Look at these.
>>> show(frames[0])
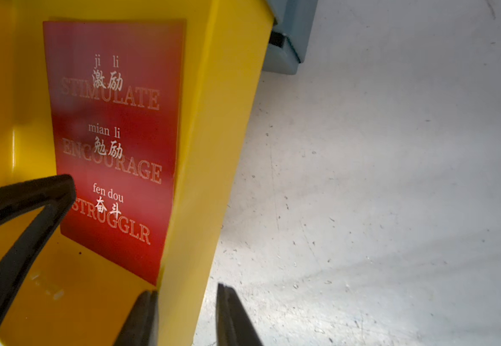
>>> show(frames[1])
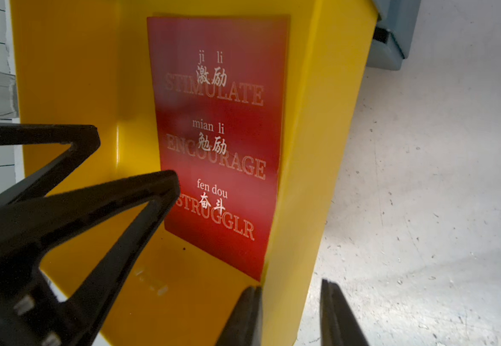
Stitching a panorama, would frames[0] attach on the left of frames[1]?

no

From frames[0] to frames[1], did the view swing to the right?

no

